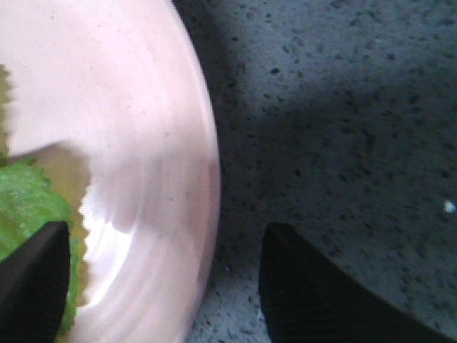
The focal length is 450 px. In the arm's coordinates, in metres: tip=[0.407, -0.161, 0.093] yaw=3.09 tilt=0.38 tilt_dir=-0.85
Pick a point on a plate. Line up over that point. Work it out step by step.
Plate: at (105, 99)
Where the gripper would land: (183, 236)
Gap right in the image ≈ -0.030 m
Gap up in the image ≈ 0.041 m
Image right, in the arm's axes = (cos(yaw), sin(yaw)) = (cos(3.09), sin(3.09)) = (-0.999, 0.052)
Image up, in the arm's axes = (-sin(yaw), cos(yaw)) = (-0.052, -0.999)
Move = gap right · image right + gap up · image up = -0.030 · (-0.999, 0.052) + 0.041 · (-0.052, -0.999) = (0.028, -0.043) m
Goal = tip + move = (0.407, -0.161) + (0.028, -0.043) = (0.435, -0.204) m
Length of the move = √(0.028² + (-0.043)²) = 0.051 m
Lined up to begin with (within 0.02 m)? 0.051 ≥ 0.02, so no
